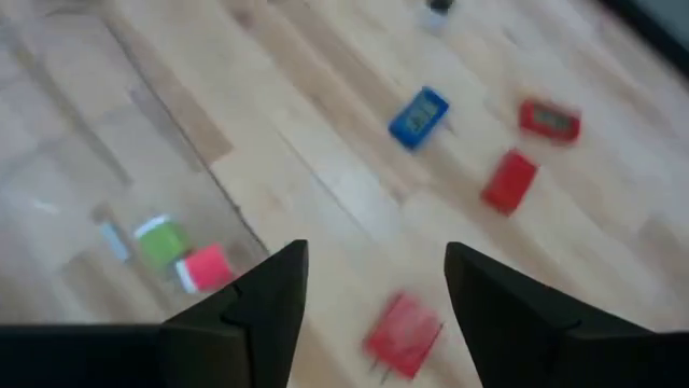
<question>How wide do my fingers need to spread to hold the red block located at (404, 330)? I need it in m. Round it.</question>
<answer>0.05 m</answer>
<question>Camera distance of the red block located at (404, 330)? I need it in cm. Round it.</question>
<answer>29 cm</answer>
